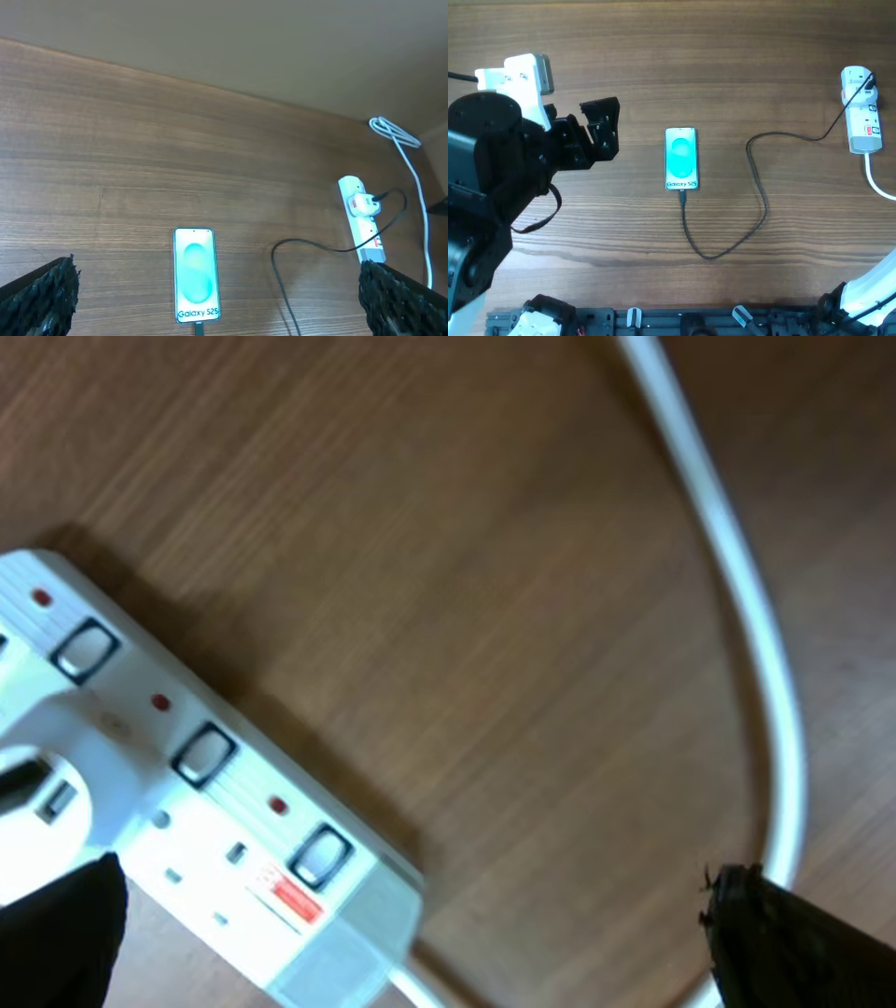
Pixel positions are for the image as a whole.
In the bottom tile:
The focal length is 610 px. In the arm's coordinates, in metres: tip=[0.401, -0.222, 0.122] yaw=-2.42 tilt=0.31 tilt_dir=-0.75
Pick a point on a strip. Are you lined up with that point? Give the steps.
Strip: at (209, 825)
Spot straight below the gripper: (430, 722)
Offset right in the image ≈ -0.075 m
Offset up in the image ≈ -0.032 m
Image right, in the arm's axes = (cos(yaw), sin(yaw)) = (cos(-2.42), sin(-2.42)) = (-0.751, -0.661)
Image up, in the arm's axes = (-sin(yaw), cos(yaw)) = (0.661, -0.751)
Move = offset right * image right + offset up * image up = -0.075 * (-0.751, -0.661) + (-0.032) * (0.661, -0.751) = (0.035, 0.074) m
New position = tip + move = (0.401, -0.222) + (0.035, 0.074) = (0.436, -0.148) m
Length of the move = sqrt(0.035^2 + 0.074^2) = 0.082 m
Lined up (within 0.02 m)? 0.082 >= 0.02, so no
